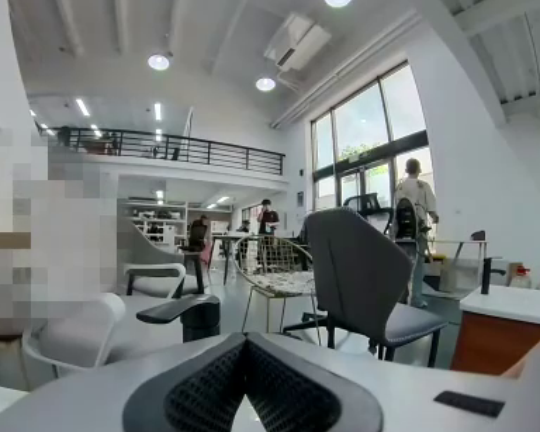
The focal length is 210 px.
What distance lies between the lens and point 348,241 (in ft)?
2.057

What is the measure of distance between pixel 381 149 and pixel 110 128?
616.5 cm

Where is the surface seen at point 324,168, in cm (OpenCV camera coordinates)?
(136.2, -119.7, 530.0)

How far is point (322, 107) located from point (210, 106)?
277.9cm

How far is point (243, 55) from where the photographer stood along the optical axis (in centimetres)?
440.1

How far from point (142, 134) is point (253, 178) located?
3.053m

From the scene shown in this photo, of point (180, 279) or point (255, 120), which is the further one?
point (255, 120)

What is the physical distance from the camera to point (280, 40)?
3.732 meters

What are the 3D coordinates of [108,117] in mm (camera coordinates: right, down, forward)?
(-3820, -2497, 4091)

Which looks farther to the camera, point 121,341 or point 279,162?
point 279,162

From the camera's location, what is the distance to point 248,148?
18.541 feet

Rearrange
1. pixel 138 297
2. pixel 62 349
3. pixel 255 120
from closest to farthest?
pixel 62 349 → pixel 138 297 → pixel 255 120

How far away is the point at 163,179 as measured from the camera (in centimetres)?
482.1

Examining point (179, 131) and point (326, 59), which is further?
point (179, 131)

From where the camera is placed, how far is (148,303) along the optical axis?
69.1cm

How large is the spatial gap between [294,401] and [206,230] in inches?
185.04

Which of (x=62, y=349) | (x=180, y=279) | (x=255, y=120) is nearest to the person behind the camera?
(x=62, y=349)

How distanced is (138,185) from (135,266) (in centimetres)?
483.4

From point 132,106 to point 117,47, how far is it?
152.8 centimetres

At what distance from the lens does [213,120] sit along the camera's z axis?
5157 mm

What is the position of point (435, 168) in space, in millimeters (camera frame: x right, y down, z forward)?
(2469, -730, 2821)

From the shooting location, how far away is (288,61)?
391.5 centimetres

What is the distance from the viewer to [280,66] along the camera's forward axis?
4.030m
